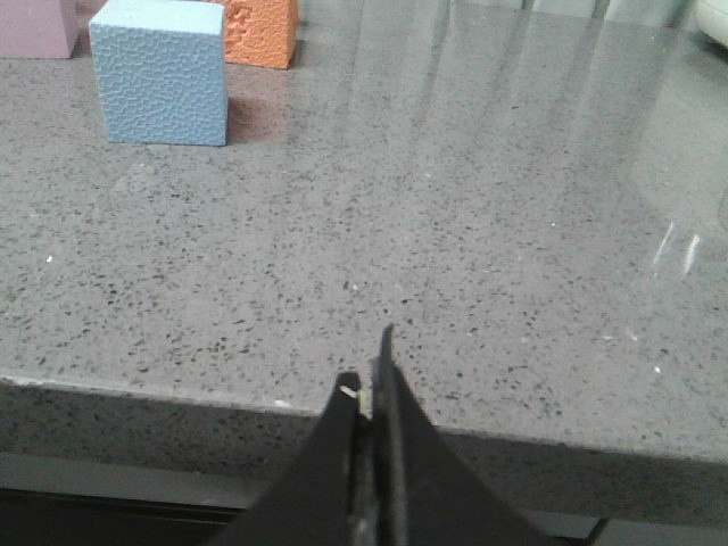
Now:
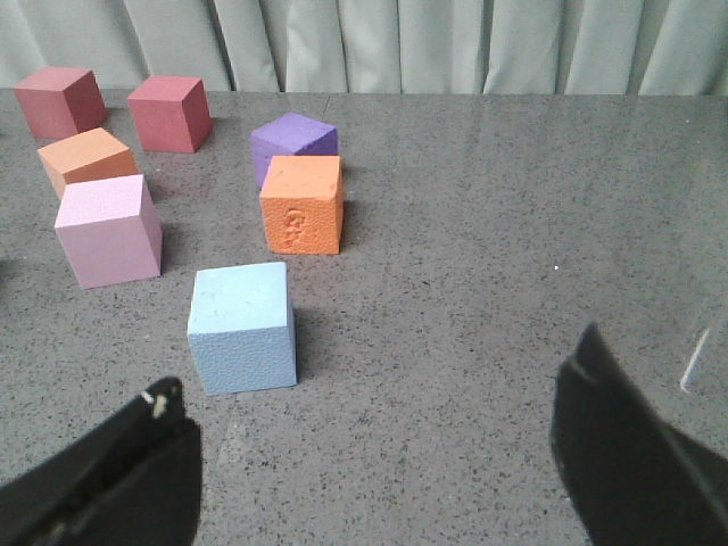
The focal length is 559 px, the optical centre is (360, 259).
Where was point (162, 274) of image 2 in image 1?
[71, 57]
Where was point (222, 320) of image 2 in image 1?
[137, 22]
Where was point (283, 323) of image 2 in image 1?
[215, 32]
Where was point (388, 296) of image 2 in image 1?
[342, 101]
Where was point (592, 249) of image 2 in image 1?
[564, 96]
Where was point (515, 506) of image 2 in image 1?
[484, 251]
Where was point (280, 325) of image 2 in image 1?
[210, 34]
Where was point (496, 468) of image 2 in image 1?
[462, 222]
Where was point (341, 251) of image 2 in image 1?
[290, 68]
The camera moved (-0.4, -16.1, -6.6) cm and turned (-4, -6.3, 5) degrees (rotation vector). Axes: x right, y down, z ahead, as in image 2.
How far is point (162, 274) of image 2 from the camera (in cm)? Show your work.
Same point in image 1: (71, 57)
Lens distortion: small
With the camera's turn undone = (71, 57) rotated by (4, 6.3, -5) degrees = (121, 46)
Disparity in y = 46 − 274 = -228 px
Pixels from centre = 46 − 259 = -213 px
Depth = (focal length × move down − pixels from centre × move ahead) ÷ disparity = (559 × (-16.1) − (-213) × (-6.6)) ÷ (-228) = (-8999.9 − 1405.8) ÷ (-228) = -10405.7 ÷ (-228) = 45.6 cm
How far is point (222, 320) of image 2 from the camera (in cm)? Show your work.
Same point in image 1: (137, 22)
Lens distortion: small
With the camera's turn undone = (137, 22) rotated by (4, 6.3, -5) degrees = (179, 3)
Disparity in y = 3 − 320 = -317 px
Pixels from centre = 3 − 259 = -256 px
Depth = (focal length × move down − pixels from centre × move ahead) ÷ disparity = (559 × (-16.1) − (-256) × (-6.6)) ÷ (-317) = (-8999.9 − 1689.6) ÷ (-317) = -10689.5 ÷ (-317) = 33.7 cm
